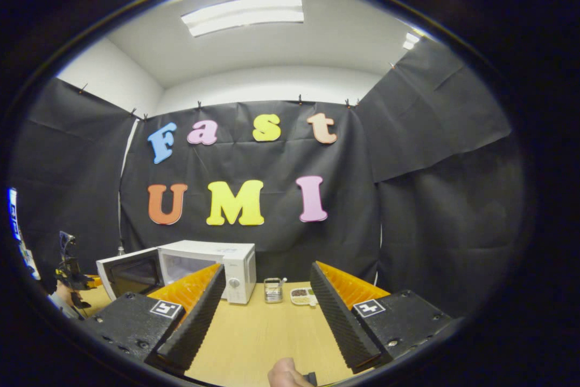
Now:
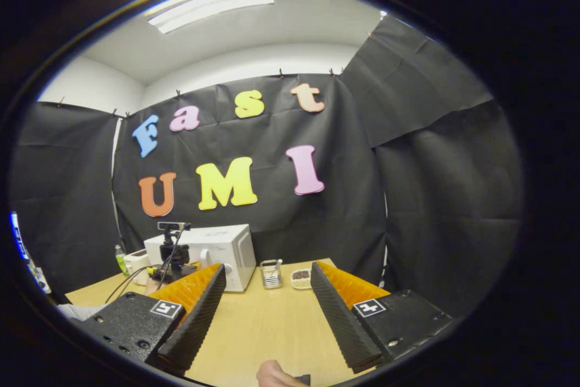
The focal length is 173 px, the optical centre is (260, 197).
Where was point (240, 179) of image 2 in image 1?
[250, 200]
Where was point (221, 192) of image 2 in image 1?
[230, 211]
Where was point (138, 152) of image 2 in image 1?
[151, 157]
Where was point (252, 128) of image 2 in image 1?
[267, 152]
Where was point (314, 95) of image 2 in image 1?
[328, 126]
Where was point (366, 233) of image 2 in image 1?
[359, 260]
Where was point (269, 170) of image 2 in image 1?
[278, 195]
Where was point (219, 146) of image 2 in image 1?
[233, 166]
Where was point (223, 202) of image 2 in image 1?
[231, 220]
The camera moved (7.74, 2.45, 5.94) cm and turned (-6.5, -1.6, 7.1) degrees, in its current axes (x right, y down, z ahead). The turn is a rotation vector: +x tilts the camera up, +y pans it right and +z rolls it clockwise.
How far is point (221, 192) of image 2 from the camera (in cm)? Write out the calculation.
Same point in image 1: (230, 211)
Lens distortion: small
Corrected for the turn = (230, 211) rotated by (6.5, 1.6, -7.1) degrees = (236, 195)
Shift in x = 236 - 221 = 15 px
Pixels from centre = 236 - 260 = -24 px
Depth = (focal length · move right - pixels from centre · move ahead) / shift = (173 · 7.74 - (-24) · 5.94) / 15 = (1339.02 - (-142.56)) / 15 = 1481.58 / 15 = 98.8 cm
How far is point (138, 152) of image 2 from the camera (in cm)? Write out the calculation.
Same point in image 1: (151, 157)
Lens distortion: too large to triangulate
Depth by eye ≈ 101.0 cm
